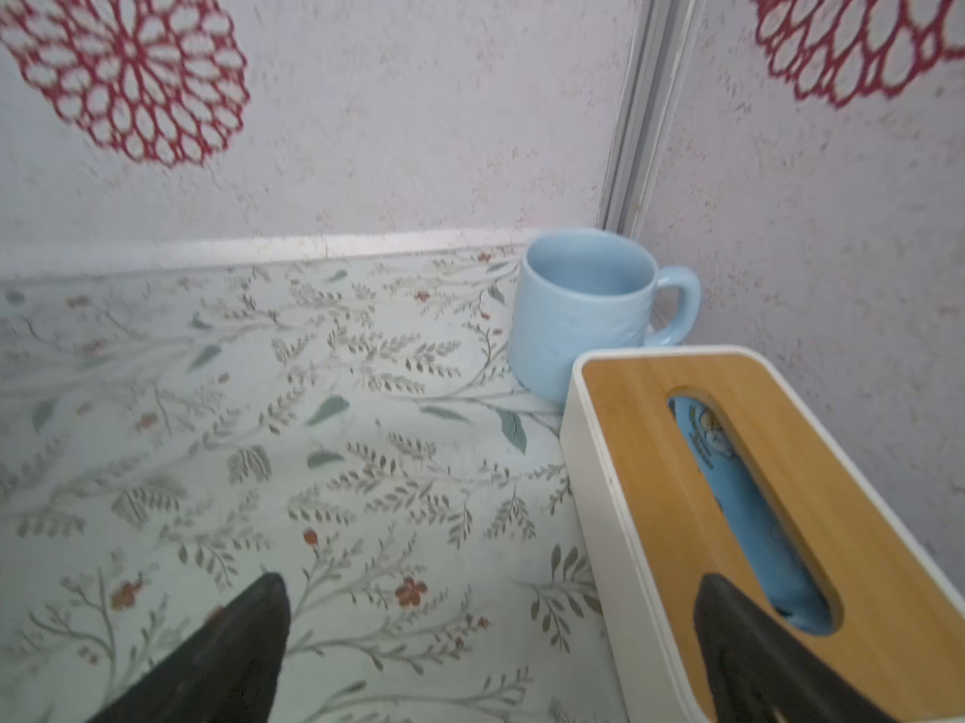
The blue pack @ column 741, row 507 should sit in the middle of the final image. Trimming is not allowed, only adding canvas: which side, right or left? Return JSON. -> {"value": "right"}
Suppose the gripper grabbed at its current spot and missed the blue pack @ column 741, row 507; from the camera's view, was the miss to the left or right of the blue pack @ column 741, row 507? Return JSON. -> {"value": "left"}
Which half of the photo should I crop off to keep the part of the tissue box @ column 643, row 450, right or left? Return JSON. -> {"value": "left"}
